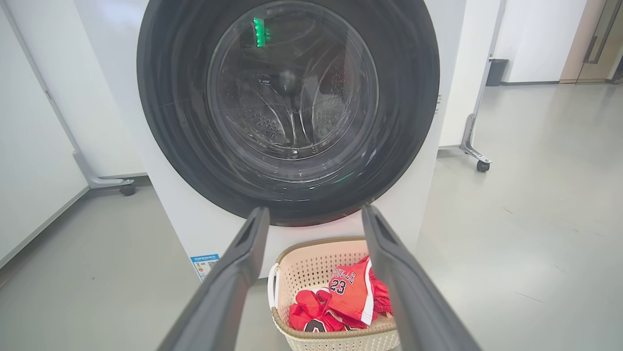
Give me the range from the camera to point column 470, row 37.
0.938 metres or so.

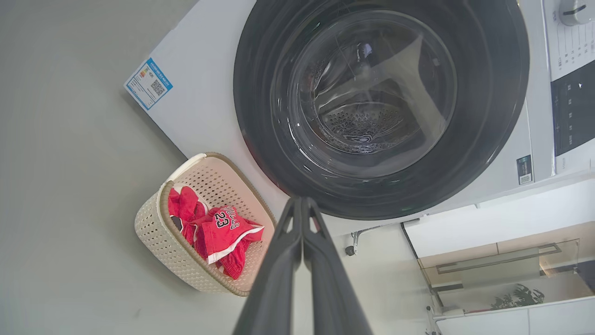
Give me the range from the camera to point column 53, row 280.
0.307 metres or so.

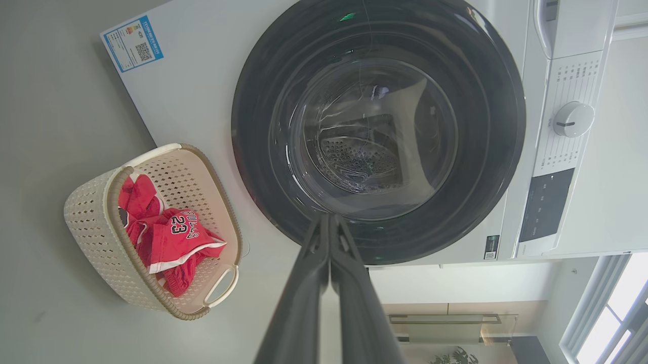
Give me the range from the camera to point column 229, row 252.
0.467 metres or so.

